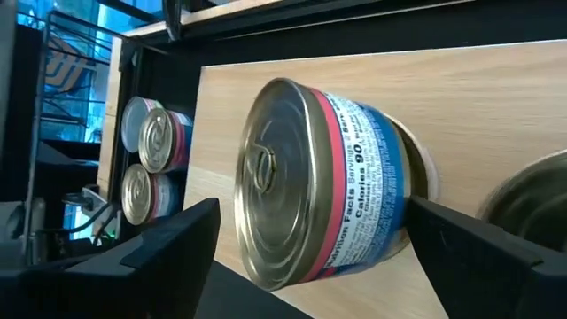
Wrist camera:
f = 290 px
### Tell me if the salmon can at (335, 163) would slide into a 3.7 cm opening without touching the sides.
(A) No
(B) Yes
A

### Say how far the tin at (140, 105) is from the salmon can at (335, 163).
(A) 70.9 cm
(B) 121.4 cm
(C) 41.4 cm
(D) 207.8 cm
C

### Compare the tin at (140, 105) with the salmon can at (335, 163): which one is closer to the camera?
(A) the tin
(B) the salmon can
B

